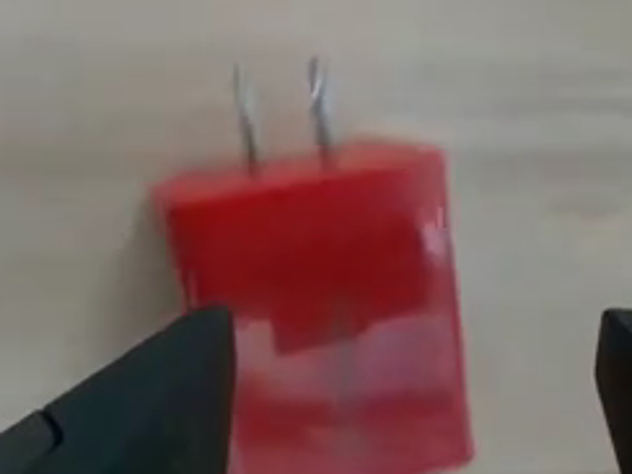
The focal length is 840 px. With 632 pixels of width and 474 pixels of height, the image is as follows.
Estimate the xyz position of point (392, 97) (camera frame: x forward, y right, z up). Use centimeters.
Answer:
(16.9, 1.5, 2.8)

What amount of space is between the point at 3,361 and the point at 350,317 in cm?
6.5

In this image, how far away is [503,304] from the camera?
0.18 meters

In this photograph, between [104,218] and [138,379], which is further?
[104,218]

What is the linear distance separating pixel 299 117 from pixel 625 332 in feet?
0.28

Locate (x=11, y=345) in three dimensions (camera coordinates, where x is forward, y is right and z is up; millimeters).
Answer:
(156, -56, -20)

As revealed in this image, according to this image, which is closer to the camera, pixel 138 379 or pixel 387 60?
pixel 138 379

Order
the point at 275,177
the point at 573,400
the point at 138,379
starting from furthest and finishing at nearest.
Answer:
1. the point at 573,400
2. the point at 275,177
3. the point at 138,379

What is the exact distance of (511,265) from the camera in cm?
18.3

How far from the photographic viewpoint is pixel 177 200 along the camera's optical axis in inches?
5.44

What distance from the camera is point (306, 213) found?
0.453 feet

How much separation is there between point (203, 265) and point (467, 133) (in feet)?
0.22

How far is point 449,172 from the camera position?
0.17m

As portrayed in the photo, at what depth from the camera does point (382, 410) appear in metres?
0.15

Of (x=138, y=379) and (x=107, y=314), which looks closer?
(x=138, y=379)

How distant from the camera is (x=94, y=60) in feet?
0.50

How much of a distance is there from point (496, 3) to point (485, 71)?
14 mm

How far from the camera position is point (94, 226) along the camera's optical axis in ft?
0.51

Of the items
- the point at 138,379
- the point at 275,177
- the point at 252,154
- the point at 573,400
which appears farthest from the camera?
the point at 573,400

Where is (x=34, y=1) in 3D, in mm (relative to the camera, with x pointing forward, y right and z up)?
(147, -49, 42)

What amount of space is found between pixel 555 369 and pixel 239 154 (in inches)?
3.44

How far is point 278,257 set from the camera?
0.455ft
